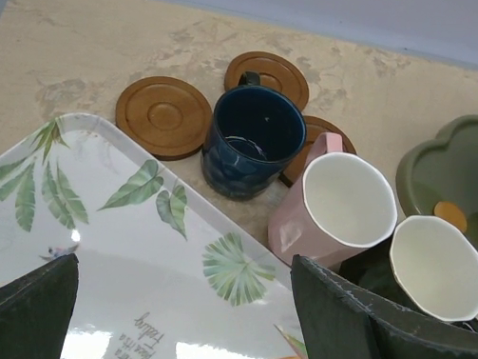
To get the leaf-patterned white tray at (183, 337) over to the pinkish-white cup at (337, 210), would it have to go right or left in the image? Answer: right
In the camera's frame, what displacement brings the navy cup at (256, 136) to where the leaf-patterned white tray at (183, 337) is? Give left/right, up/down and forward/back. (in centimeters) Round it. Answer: left 7, down 19, back 8
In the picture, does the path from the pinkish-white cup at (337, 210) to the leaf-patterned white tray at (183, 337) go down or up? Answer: down
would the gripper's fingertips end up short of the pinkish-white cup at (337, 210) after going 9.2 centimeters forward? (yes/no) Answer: yes
